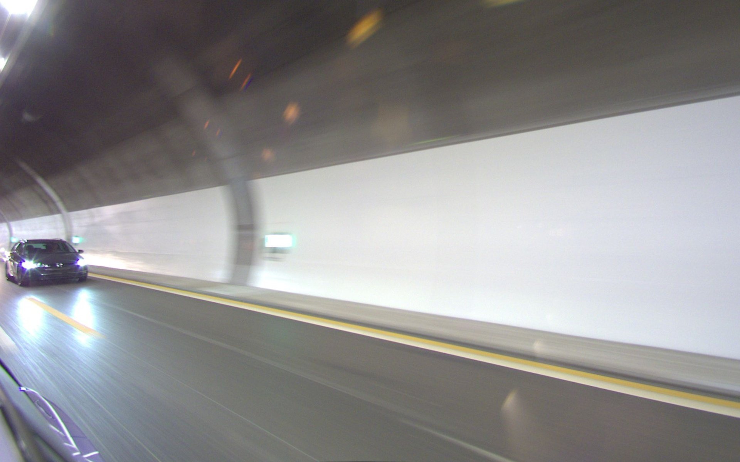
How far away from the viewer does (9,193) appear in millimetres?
29712

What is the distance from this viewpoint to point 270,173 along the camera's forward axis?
1028 centimetres

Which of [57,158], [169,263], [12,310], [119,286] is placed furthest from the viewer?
[57,158]

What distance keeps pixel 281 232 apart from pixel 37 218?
29492mm

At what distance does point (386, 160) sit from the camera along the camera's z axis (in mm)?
7796

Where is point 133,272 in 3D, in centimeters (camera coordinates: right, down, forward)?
(-992, 177, 1652)

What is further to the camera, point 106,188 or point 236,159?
point 106,188

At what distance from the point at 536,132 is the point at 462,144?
4.03 feet

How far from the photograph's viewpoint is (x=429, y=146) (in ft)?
23.2

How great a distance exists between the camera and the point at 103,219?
20.2m

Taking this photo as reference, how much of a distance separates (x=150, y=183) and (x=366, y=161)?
11.0 metres

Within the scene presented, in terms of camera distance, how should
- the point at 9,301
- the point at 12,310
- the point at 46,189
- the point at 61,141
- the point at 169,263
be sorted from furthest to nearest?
the point at 46,189 > the point at 61,141 > the point at 169,263 > the point at 9,301 > the point at 12,310

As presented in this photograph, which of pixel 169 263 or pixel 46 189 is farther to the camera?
pixel 46 189

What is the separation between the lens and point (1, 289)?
11.6 m

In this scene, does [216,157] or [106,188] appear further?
[106,188]

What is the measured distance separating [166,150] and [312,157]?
22.4ft

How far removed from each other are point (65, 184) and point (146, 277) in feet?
40.7

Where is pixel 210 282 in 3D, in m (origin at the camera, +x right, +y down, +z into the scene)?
(-4.99, 1.66, 12.44)

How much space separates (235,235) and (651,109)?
10591 mm

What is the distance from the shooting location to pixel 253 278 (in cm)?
1094

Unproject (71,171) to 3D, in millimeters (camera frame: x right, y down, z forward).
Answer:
(-14819, -2854, 19440)

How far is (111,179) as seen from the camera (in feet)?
56.3

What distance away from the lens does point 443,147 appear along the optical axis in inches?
273
